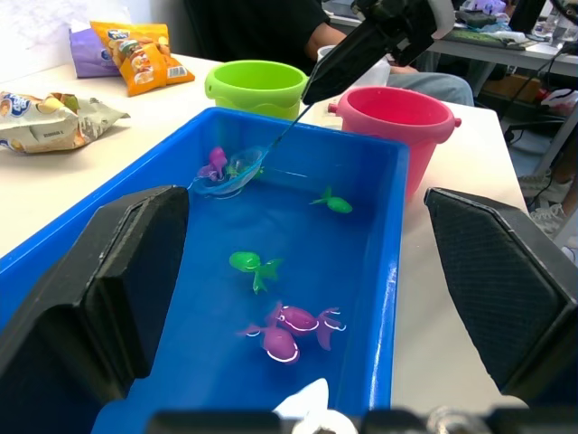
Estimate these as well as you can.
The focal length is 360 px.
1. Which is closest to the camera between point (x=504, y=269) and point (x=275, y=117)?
point (x=504, y=269)
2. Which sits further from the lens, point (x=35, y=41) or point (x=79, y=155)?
point (x=35, y=41)
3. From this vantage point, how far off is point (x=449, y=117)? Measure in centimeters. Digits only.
32.7
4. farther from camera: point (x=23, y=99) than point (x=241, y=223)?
Yes
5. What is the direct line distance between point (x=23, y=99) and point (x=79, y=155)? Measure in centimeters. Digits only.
7.5
